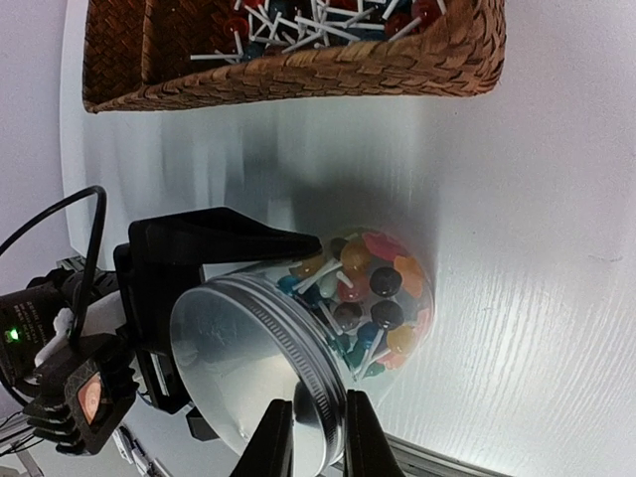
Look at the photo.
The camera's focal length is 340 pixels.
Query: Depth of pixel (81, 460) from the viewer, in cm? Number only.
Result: 57.3
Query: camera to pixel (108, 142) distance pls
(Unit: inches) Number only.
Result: 13.9
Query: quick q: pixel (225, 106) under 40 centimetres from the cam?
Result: yes
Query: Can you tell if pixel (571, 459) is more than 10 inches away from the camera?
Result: no
